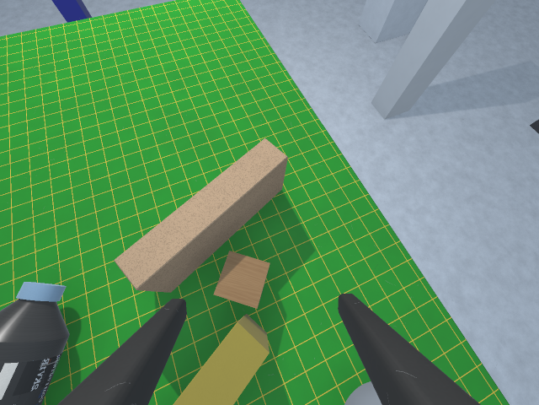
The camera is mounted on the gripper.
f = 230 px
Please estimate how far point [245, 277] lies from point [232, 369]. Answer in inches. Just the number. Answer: 3
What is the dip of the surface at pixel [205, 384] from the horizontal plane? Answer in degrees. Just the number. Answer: 0
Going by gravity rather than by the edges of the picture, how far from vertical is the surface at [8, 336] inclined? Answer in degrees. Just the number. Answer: 45
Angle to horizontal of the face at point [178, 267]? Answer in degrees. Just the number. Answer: 90
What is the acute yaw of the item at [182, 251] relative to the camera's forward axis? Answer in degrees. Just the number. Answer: 40
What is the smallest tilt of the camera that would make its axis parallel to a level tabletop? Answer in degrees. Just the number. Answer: 67
